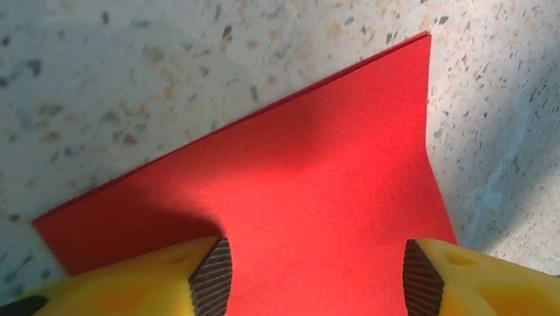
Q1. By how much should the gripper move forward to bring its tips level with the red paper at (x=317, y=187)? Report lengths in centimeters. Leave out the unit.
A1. 1.6

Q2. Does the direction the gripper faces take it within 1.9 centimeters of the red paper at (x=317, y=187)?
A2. Yes

